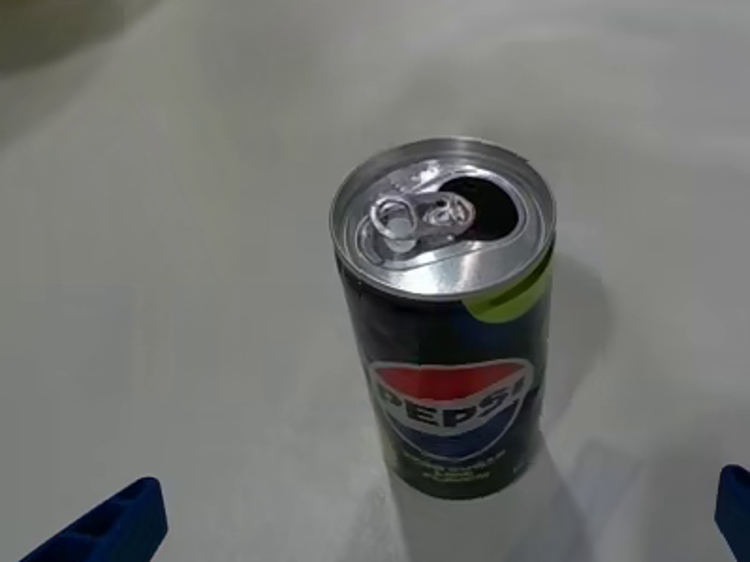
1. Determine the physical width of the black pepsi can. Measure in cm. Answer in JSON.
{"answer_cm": 4.8}
